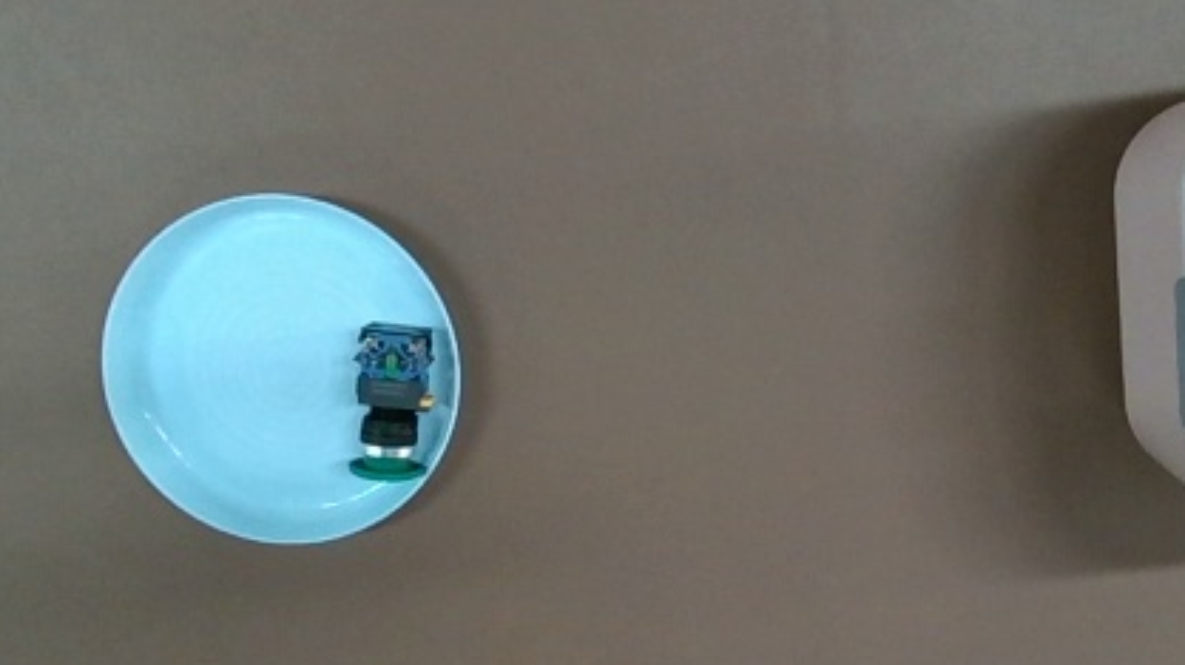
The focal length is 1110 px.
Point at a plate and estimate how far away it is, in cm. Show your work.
Position in the image: (240, 311)
Edge pixels: (103, 369), (458, 369)
Apparent size = 458 - 103 = 355 px
Actual size ≈ 18.5 cm
Depth = focal length · actual size / apparent size = 1110 · 18.5 / 355 = 57.8 cm
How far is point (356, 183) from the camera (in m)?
0.569
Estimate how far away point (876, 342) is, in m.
0.587
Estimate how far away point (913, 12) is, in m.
0.555
